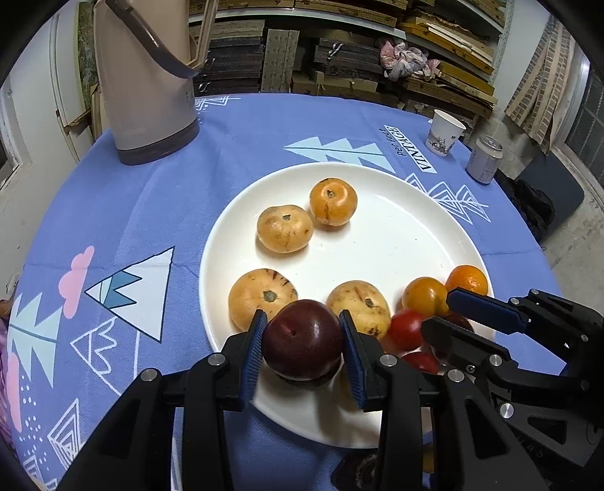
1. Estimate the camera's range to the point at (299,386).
0.132 m
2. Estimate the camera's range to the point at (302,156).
0.302 m
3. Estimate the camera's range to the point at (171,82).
0.210 m
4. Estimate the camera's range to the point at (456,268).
0.165 m
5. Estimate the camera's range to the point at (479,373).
0.075 m
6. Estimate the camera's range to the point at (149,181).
0.249 m
